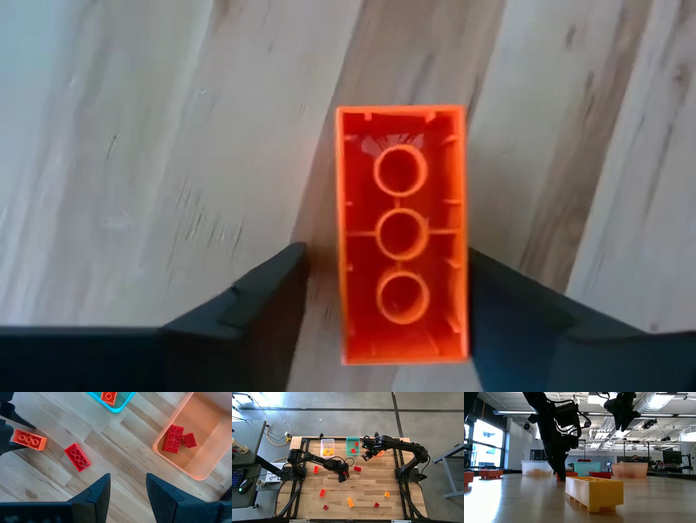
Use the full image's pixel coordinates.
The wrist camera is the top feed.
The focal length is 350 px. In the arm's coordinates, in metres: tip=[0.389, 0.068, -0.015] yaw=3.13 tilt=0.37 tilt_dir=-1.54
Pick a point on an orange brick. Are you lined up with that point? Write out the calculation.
Orange brick: pixel (401, 231)
Where the gripper would land: (382, 260)
Gap right in the image ≈ 0.004 m
Gap up in the image ≈ 0.011 m
Image right, in the arm's axes = (cos(yaw), sin(yaw)) = (cos(3.13), sin(3.13)) = (-1.000, 0.012)
Image up, in the arm's axes = (-sin(yaw), cos(yaw)) = (-0.012, -1.000)
Move = gap right * image right + gap up * image up = 0.004 * (-1.000, 0.012) + 0.011 * (-0.012, -1.000) = (-0.004, -0.011) m
New position = tip + move = (0.389, 0.068) + (-0.004, -0.011) = (0.385, 0.057) m
Distance to move = sqrt((-0.004)^2 + (-0.011)^2) = 0.012 m
Lined up (within 0.02 m)? 0.012 < 0.02, so yes
